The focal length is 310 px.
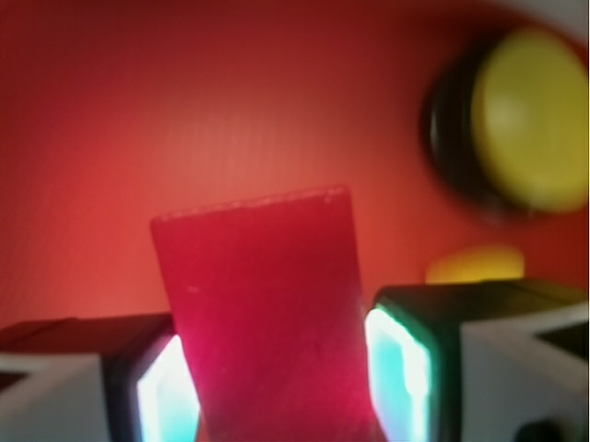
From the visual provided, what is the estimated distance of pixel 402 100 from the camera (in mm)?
158

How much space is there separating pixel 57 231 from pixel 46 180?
1.11 inches

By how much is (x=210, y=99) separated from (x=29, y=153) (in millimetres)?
103

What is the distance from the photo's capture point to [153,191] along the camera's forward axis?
0.16 m

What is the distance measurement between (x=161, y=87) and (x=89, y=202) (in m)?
0.07

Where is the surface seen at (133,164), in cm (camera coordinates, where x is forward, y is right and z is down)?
(15.8, -7.7, -3.2)

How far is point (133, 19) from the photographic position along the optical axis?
150 millimetres

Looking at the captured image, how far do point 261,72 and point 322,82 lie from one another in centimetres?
3.2

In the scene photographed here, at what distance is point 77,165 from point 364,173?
15.3 centimetres

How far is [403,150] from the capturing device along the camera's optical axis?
0.16m

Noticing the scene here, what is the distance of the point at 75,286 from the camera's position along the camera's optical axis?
163 mm

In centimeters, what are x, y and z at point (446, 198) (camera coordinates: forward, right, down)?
(16.3, 9.1, -1.5)

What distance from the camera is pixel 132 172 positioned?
0.16 m

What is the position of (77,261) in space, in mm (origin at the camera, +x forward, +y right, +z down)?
(162, -111, 20)

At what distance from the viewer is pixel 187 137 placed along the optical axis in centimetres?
15.7

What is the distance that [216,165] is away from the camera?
159 millimetres

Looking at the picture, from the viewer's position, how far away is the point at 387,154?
161 millimetres

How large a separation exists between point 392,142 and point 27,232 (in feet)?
0.68
